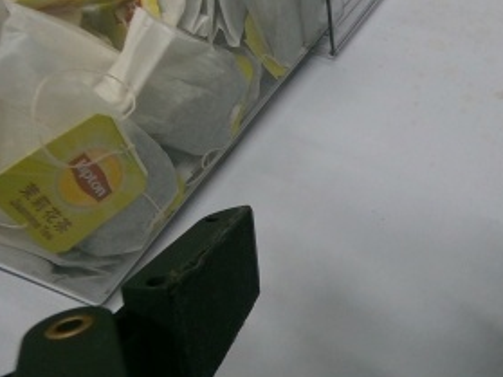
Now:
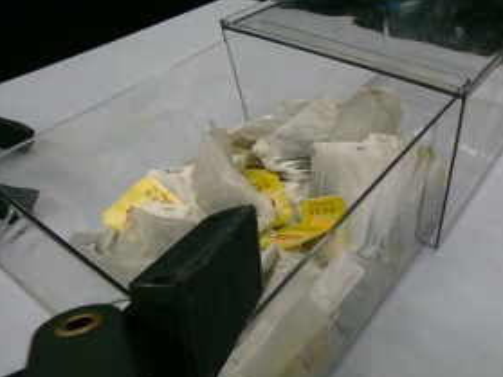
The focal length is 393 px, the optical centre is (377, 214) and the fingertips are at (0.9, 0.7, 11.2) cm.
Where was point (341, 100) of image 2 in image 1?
out of view
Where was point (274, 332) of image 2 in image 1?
out of view
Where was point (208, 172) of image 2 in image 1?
out of view
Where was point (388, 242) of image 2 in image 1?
[233, 15]
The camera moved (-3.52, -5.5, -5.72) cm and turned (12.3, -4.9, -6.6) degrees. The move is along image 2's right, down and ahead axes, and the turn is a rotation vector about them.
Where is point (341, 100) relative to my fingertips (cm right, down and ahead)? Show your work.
Same point in image 1: out of view, so can't triangulate
Depth ~ 24.5 cm
Right of the camera = (x - centre x) * depth / focal length = (341 - 377) * 24.5 / 393 = -2.2 cm
Down from the camera = (y - centre y) * depth / focal length = (100 - 214) * 24.5 / 393 = -7.1 cm
Offset = (right, down, depth) - fingertips = (-2.2, -7.1, 24.5) - (0.9, 0.7, 11.2) = (-3.1, -7.8, 13.3) cm
Would the fingertips close on that exact spot? no
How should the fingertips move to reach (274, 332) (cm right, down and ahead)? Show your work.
Same point in image 1: out of view, so can't triangulate
Depth ~ 12.6 cm
Right of the camera = (x - centre x) * depth / focal length = (274 - 377) * 12.6 / 393 = -3.3 cm
Down from the camera = (y - centre y) * depth / focal length = (332 - 214) * 12.6 / 393 = 3.8 cm
Offset = (right, down, depth) - fingertips = (-3.3, 3.8, 12.6) - (0.9, 0.7, 11.2) = (-4.2, 3.1, 1.4) cm
Would the fingertips close on that exact spot? no
